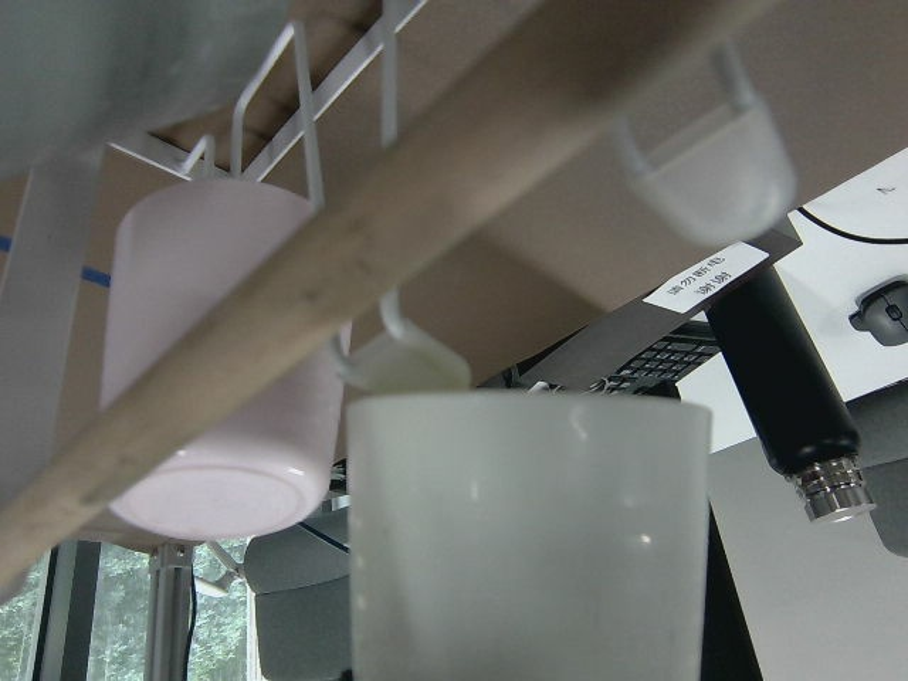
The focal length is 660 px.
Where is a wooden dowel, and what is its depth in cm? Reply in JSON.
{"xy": [544, 92], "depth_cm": 6.1}
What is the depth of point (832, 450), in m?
0.494
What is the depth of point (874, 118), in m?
0.316
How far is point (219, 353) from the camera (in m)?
0.088
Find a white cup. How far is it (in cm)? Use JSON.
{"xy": [528, 528], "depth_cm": 9.3}
